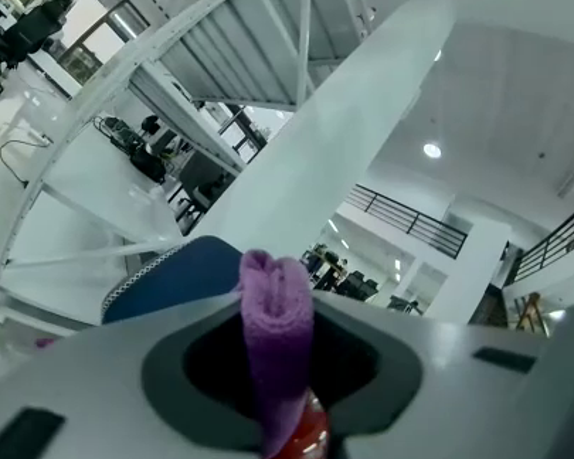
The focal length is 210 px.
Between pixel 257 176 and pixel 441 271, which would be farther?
pixel 441 271

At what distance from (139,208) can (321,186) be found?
27.55 inches

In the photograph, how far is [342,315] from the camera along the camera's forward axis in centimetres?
8.3

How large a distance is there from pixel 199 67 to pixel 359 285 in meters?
4.86

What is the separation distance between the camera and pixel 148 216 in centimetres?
76.5

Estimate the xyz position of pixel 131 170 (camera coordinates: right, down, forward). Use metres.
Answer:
(-0.857, -0.291, 0.975)

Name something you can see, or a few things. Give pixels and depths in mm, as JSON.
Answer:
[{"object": "limp purple cloth", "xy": [277, 312], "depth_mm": 94}]

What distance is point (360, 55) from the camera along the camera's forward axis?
621mm

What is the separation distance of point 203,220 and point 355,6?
3.602ft

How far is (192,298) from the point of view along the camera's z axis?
15.66 inches

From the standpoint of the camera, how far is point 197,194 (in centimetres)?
139.9

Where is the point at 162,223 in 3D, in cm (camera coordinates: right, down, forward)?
(-52.7, -1.2, 83.2)

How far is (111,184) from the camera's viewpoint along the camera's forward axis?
2.206 feet

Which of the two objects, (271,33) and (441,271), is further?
(441,271)

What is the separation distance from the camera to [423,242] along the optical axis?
16.396 ft

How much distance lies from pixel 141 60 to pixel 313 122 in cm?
49.2

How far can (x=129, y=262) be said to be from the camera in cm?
102.4

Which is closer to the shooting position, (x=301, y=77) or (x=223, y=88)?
(x=301, y=77)
